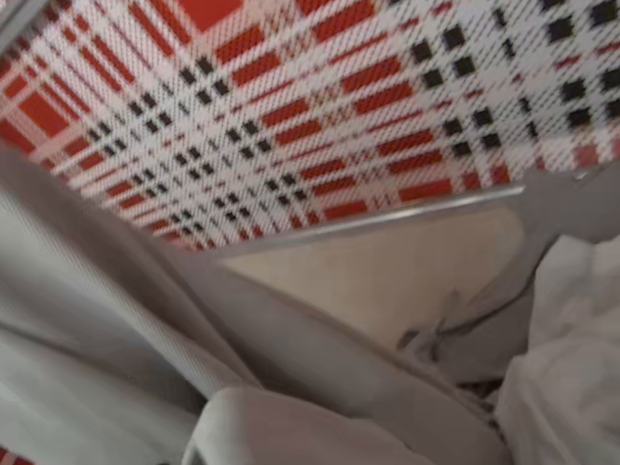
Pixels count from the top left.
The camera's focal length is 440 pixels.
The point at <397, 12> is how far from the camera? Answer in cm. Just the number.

46.5

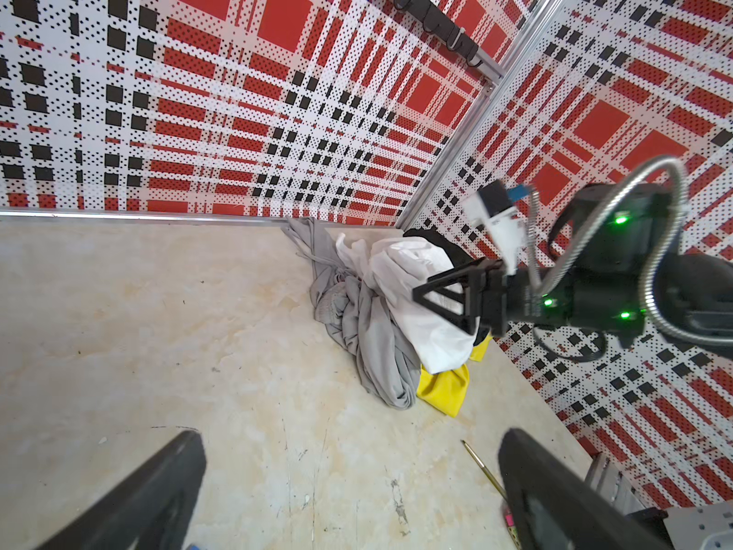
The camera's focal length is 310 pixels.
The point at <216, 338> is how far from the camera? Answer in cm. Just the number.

42.9

